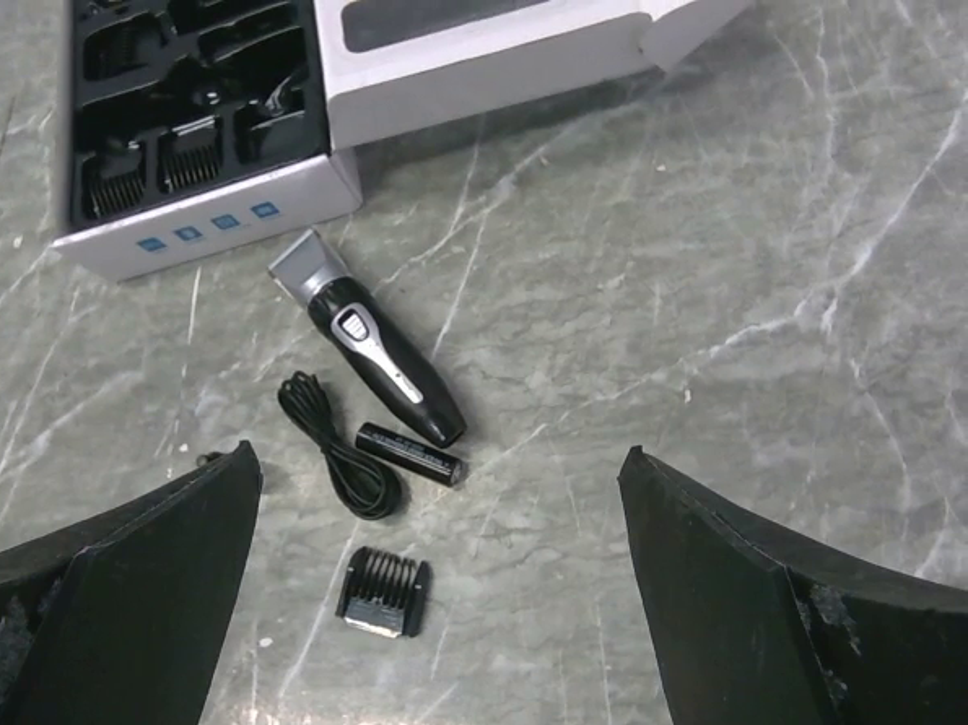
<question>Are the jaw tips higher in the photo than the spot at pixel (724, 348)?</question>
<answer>No</answer>
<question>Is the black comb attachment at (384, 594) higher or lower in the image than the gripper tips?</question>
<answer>Lower</answer>
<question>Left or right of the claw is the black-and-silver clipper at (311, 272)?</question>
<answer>Left</answer>
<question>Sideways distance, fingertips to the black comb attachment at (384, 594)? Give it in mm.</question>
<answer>38mm to the left</answer>
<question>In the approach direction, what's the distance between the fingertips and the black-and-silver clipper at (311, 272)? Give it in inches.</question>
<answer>9.2in</answer>
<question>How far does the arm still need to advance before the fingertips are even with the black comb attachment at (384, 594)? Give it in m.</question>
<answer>0.062m</answer>
